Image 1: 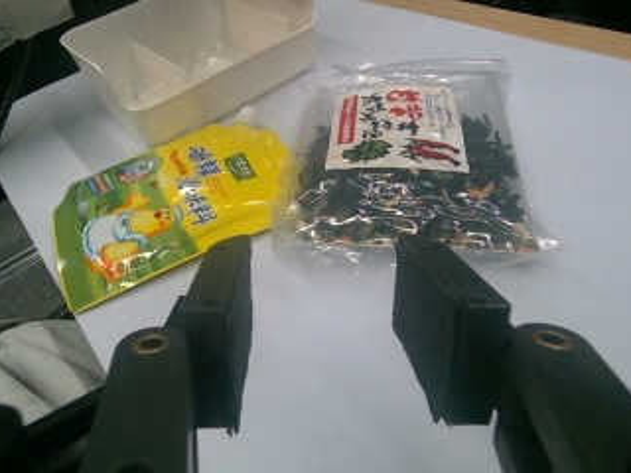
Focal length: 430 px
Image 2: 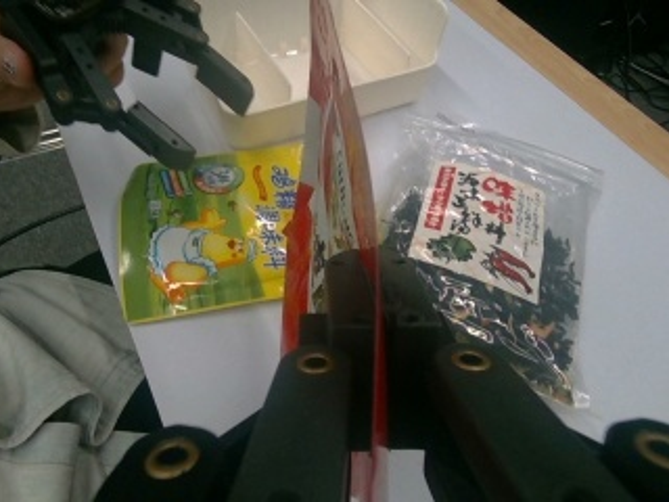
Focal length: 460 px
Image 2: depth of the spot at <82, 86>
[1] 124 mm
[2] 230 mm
2
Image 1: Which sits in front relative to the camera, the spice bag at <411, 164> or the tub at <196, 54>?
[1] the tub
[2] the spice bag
2
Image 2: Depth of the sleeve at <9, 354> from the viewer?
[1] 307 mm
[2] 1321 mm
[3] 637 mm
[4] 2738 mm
1
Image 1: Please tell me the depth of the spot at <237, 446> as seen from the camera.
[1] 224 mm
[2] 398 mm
1
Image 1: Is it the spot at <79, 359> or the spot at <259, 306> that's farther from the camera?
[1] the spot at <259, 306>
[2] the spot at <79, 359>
2
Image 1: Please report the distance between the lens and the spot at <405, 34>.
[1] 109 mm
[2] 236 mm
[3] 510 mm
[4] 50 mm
3
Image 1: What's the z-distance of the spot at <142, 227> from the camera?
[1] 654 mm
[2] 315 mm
2
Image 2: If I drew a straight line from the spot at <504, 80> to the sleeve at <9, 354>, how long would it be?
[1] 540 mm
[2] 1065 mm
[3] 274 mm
1
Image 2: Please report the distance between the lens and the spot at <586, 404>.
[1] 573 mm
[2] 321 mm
2
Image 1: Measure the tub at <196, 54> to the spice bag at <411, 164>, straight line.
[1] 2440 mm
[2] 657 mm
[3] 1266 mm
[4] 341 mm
4
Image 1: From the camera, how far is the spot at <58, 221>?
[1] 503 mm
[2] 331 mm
2
